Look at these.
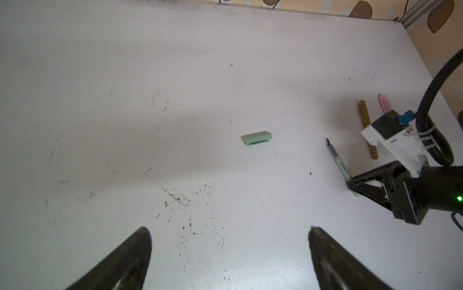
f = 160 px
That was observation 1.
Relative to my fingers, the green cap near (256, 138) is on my right.
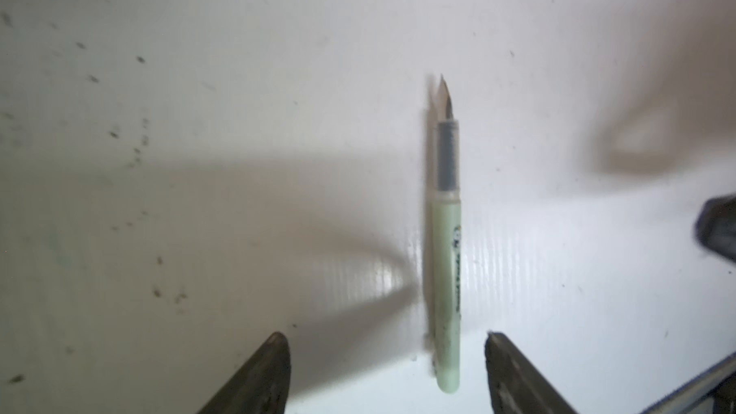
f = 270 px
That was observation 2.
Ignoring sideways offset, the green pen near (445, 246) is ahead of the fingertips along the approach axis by 3.4 cm.
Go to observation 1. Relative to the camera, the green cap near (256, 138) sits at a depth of 31.6 cm.
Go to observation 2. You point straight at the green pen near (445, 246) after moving 2.5 cm right and 1.6 cm up.
